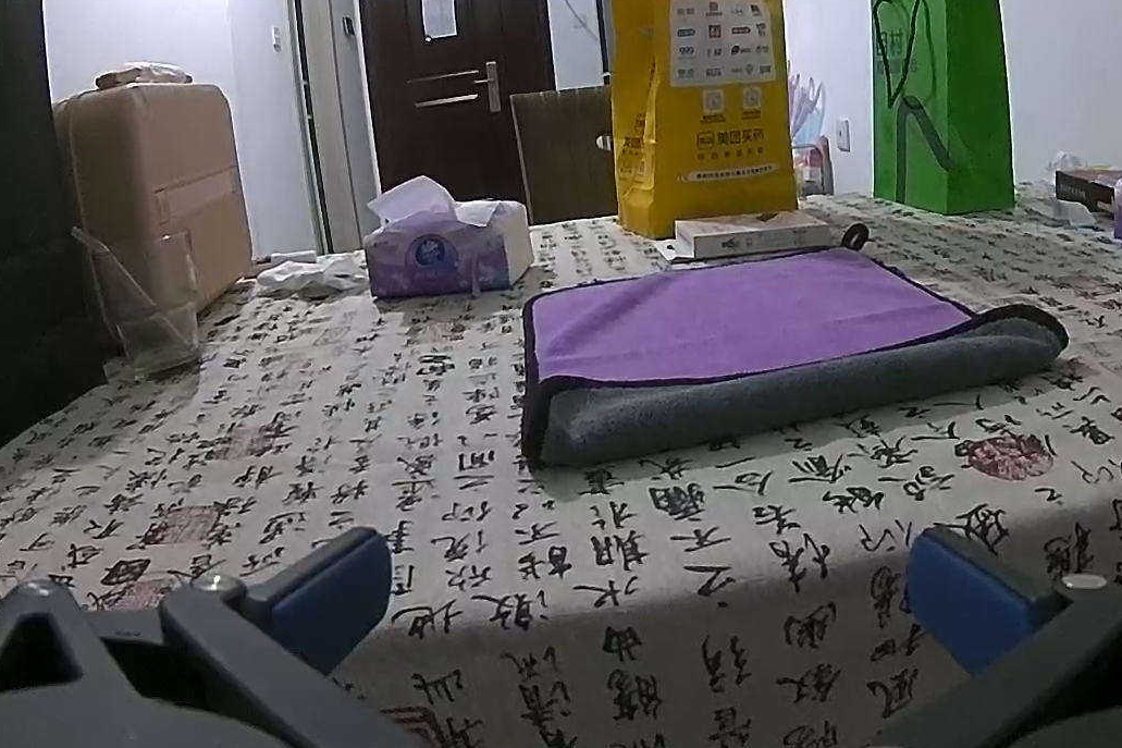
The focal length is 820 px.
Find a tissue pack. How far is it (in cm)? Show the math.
Location: (435, 245)
Edges: (366, 241), (529, 230)
Apparent size = √((529 - 366)² + (241 - 230)²) = 163 px
Actual size ≈ 15.0 cm
Distance = focal length × actual size / apparent size = 820 × 15.0 / 163 = 75.5 cm
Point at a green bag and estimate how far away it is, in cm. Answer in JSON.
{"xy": [942, 122], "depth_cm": 84.5}
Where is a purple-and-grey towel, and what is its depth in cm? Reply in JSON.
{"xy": [798, 329], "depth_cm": 51.5}
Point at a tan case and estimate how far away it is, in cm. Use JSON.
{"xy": [151, 157], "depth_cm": 59.6}
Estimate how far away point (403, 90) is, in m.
4.700
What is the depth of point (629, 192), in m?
0.896
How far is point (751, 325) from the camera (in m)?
0.531
